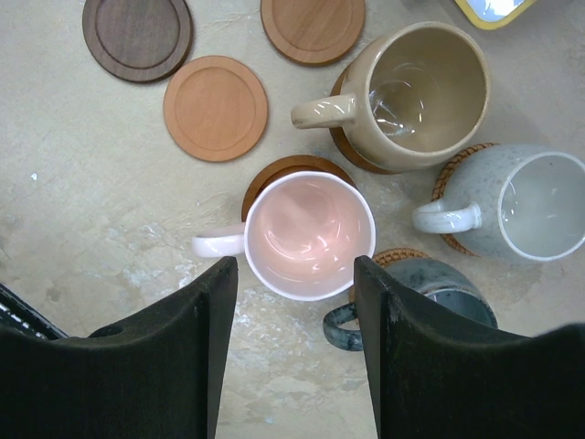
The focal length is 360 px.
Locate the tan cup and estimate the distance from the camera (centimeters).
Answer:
(430, 91), 28.6 centimeters

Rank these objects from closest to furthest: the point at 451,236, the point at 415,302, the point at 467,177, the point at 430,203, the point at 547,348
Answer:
the point at 547,348
the point at 415,302
the point at 467,177
the point at 430,203
the point at 451,236

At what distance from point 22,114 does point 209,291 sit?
315 mm

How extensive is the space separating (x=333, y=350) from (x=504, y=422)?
12.72 inches

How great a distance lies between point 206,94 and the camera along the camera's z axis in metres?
0.308

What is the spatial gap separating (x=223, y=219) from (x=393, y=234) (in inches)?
6.32

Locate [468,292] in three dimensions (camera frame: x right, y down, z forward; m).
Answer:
(0.120, 0.048, 0.253)

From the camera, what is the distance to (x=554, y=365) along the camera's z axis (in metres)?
0.038

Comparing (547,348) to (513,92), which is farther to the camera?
(513,92)

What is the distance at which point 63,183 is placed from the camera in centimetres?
31.6

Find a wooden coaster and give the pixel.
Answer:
[275,174]

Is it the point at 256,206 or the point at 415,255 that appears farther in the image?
the point at 415,255

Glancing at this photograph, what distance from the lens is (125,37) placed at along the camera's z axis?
0.297 metres

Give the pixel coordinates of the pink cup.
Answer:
[311,233]

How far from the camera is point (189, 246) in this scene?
1.088 feet

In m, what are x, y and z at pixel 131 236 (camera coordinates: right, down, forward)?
(-0.153, 0.011, 0.327)

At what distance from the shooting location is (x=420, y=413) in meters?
0.072

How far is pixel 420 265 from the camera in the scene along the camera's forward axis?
0.284 m

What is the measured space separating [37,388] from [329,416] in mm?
375

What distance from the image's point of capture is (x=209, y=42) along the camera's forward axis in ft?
1.009
